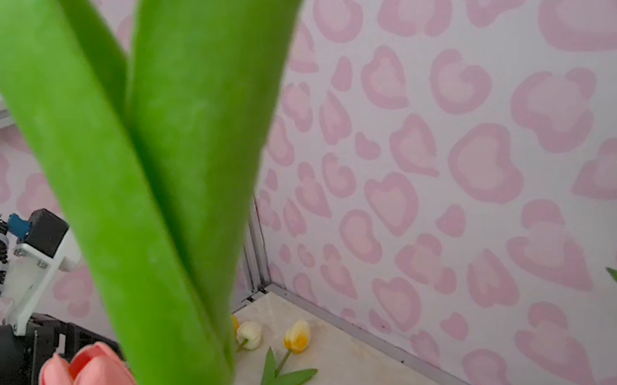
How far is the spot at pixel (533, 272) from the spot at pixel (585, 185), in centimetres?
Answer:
About 9.4 centimetres.
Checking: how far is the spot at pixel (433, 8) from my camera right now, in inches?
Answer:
About 19.4 inches.
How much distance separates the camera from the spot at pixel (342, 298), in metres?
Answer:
About 0.734 metres.
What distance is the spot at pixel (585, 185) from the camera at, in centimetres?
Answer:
About 45.3 centimetres.
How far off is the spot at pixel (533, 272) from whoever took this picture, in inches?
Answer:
About 20.0 inches.
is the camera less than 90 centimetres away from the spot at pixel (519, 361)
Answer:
Yes.
